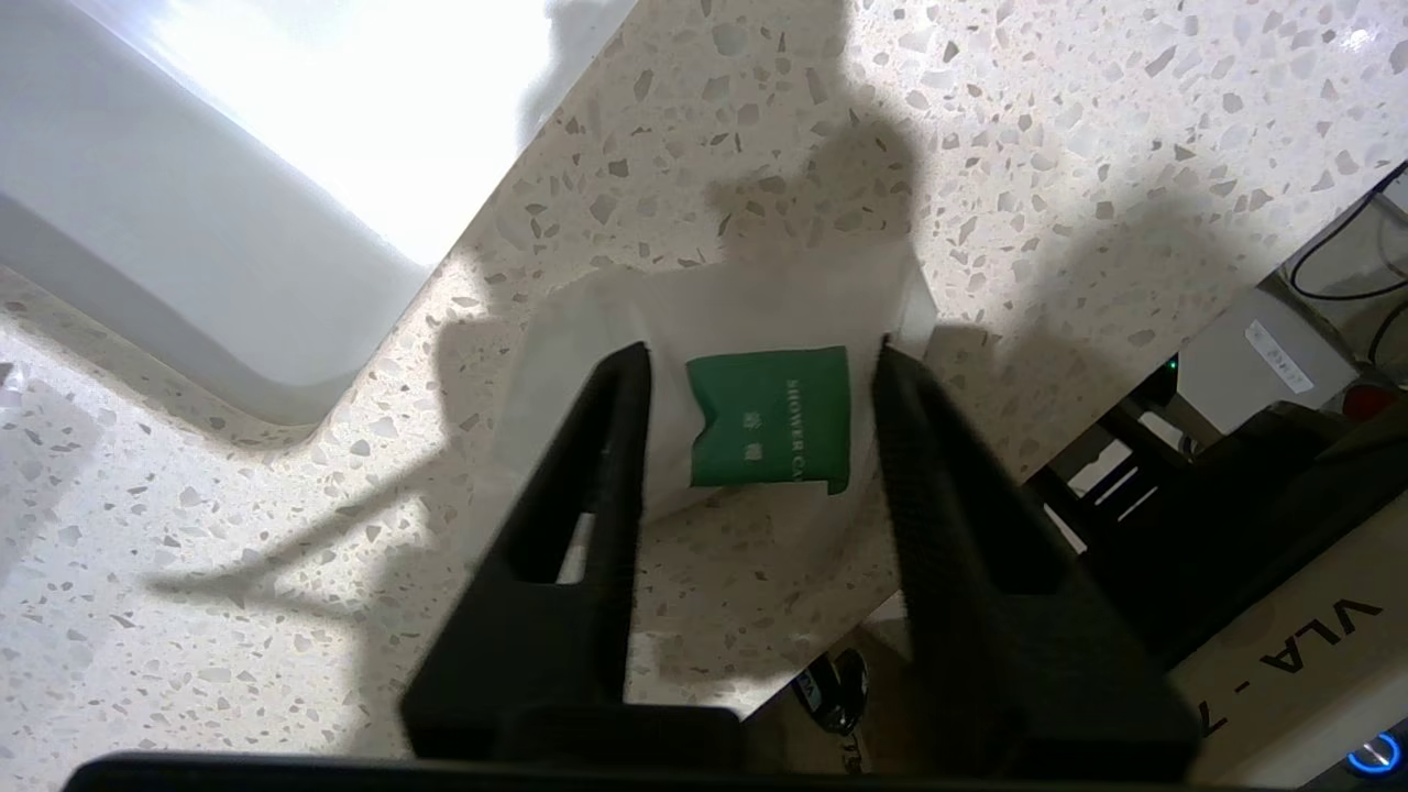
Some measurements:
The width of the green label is 1.0 in.
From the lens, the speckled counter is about 5.1 in away.
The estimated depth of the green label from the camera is 5.0 in.
